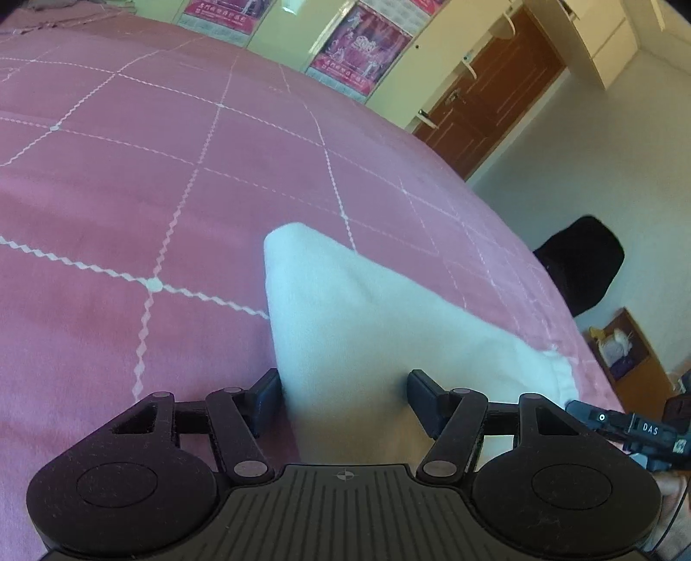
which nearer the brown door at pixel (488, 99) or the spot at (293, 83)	the spot at (293, 83)
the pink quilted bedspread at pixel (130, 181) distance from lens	200 mm
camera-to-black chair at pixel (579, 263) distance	1870 mm
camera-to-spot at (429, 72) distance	1582 mm
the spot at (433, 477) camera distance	60 mm
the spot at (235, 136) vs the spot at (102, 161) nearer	the spot at (102, 161)
